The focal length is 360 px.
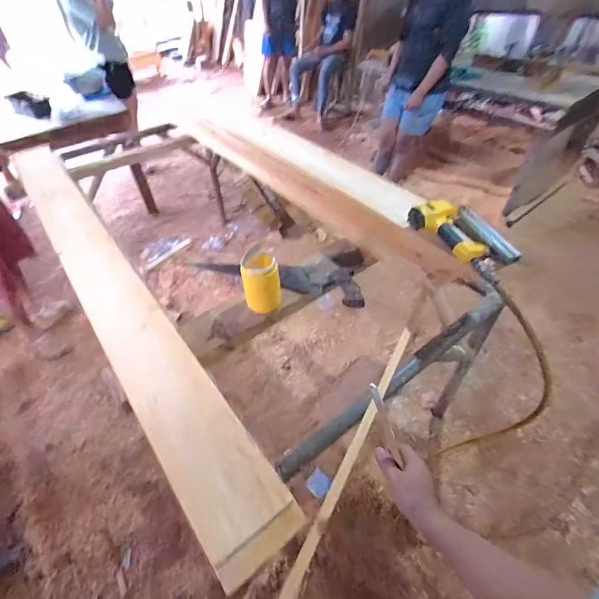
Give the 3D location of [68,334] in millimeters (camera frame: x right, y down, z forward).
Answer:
(-1187, 178, 1862)

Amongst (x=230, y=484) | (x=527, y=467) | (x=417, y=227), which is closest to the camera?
(x=230, y=484)

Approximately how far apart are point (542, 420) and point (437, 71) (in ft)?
5.67

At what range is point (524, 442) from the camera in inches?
61.19

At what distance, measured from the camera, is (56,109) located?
213.3 cm

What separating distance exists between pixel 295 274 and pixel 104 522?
118.5 centimetres

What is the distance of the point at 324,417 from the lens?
66.37 inches

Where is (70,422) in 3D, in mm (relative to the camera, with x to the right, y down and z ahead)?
(-1031, 555, 1633)

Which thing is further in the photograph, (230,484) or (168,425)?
(168,425)

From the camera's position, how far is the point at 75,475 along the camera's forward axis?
1452 mm

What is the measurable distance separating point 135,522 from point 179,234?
180.9cm

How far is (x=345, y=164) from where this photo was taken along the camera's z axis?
1135 mm

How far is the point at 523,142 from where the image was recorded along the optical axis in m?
2.36

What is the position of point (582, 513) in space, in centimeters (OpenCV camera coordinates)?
(102.8, 77.8, 131.8)

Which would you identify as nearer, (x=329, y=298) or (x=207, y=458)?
(x=207, y=458)

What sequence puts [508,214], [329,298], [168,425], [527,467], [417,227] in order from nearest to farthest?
[168,425]
[417,227]
[527,467]
[329,298]
[508,214]

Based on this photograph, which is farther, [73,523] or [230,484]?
[73,523]

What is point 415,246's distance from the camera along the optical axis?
3.191 feet

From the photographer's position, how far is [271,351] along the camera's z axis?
181.0cm

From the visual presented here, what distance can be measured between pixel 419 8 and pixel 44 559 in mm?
2988

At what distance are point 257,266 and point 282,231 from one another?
1443 mm

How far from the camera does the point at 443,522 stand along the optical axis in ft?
1.78

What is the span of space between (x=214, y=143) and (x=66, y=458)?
58.09 inches
